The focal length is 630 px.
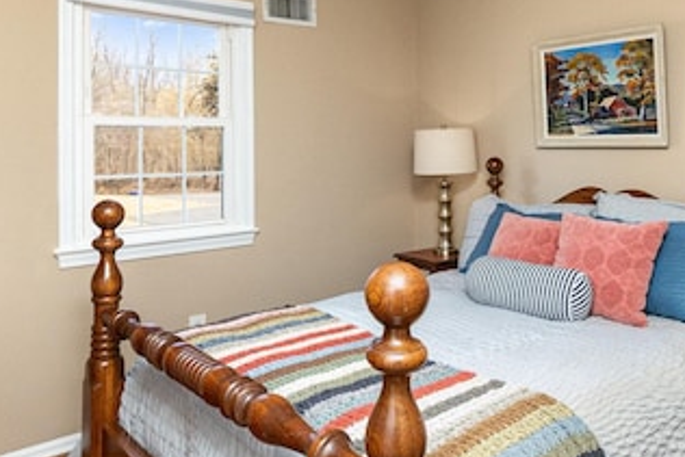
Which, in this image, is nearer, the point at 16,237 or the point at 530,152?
the point at 16,237

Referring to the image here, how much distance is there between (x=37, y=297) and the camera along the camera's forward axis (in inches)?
115

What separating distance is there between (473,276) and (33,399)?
1979 mm

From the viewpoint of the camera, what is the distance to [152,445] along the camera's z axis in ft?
6.72

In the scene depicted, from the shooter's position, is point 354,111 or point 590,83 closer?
point 590,83

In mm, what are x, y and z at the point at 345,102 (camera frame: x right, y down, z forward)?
(29, -776, 3772)

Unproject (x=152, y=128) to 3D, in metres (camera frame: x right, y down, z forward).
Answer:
(-0.96, -0.53, 3.28)

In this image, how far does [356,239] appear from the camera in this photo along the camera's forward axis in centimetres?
392

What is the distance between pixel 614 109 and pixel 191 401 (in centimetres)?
233

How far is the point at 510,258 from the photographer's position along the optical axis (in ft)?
8.76

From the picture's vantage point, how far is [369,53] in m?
3.84

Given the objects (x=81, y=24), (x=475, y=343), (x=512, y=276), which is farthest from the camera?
(x=81, y=24)

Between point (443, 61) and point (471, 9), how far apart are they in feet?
1.26

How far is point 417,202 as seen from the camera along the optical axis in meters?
4.20

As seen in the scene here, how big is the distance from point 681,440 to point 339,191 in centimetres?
243

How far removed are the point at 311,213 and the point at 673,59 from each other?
6.89ft

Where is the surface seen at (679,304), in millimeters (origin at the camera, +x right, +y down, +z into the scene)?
(1228, 272, 2215)

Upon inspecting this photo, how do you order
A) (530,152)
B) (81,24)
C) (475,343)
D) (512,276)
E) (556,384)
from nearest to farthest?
(556,384), (475,343), (512,276), (81,24), (530,152)

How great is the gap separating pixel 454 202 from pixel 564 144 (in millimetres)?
928

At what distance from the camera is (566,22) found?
313 centimetres

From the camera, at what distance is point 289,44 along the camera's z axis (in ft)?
11.5

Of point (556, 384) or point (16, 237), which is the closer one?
point (556, 384)

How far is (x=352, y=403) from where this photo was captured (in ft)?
5.25
